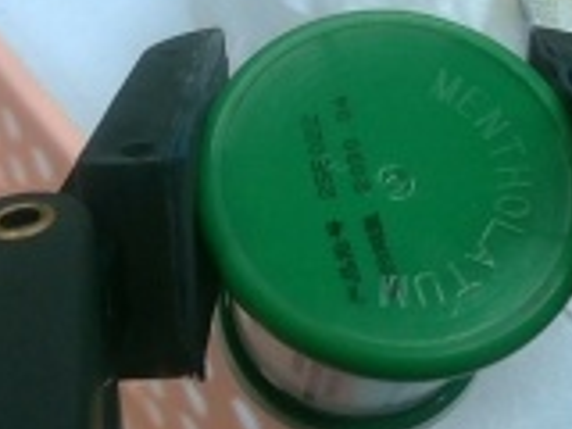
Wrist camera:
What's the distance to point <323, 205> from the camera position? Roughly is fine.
9 centimeters
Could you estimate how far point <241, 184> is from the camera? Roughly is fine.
9 centimeters
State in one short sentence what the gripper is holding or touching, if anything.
The gripper is holding a small round jar with a green lid.
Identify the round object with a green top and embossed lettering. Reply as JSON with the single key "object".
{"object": "Mentholatum jar"}
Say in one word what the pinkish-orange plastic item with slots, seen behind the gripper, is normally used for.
Storage
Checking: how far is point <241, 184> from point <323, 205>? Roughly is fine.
1 centimeter
